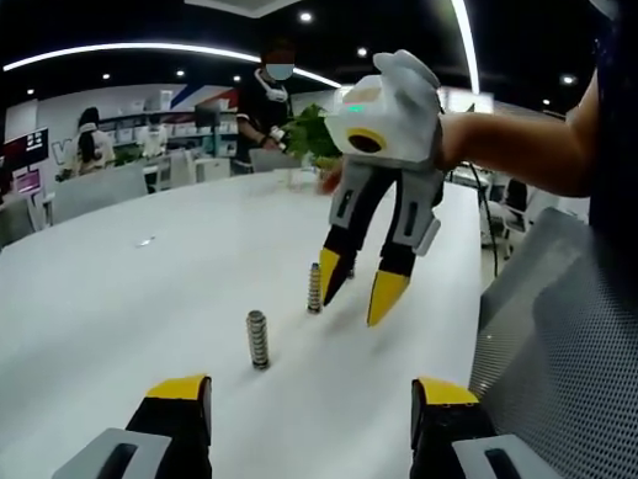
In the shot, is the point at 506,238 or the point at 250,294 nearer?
the point at 250,294

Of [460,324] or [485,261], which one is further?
[485,261]

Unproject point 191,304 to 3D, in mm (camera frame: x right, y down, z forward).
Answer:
(-157, 78, 286)

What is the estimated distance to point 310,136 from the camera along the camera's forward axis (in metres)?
0.836

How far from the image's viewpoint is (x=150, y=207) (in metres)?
0.754

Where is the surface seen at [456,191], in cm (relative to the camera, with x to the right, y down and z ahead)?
(77.5, -28.4, 131.5)

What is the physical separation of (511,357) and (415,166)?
224mm

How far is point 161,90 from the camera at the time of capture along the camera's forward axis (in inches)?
142.67

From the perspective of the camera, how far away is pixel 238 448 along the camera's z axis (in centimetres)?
13.0

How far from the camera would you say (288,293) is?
32.4 cm

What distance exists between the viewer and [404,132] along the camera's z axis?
6.02 inches

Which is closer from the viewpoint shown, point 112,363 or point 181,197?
point 112,363

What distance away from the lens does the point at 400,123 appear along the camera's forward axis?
0.490ft

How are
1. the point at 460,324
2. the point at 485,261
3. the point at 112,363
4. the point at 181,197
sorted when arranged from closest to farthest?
the point at 112,363, the point at 460,324, the point at 181,197, the point at 485,261

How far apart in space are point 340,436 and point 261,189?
939 mm

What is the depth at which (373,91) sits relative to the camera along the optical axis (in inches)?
5.96

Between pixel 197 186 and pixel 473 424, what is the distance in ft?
3.978

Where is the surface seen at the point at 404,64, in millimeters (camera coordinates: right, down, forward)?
(57, -118, 139)

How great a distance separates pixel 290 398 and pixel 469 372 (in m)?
0.173

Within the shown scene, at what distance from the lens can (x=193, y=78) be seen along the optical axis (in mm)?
3852

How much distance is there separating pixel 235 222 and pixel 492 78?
5.161m

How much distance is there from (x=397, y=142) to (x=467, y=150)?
107 millimetres

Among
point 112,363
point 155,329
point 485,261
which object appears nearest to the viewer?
point 112,363
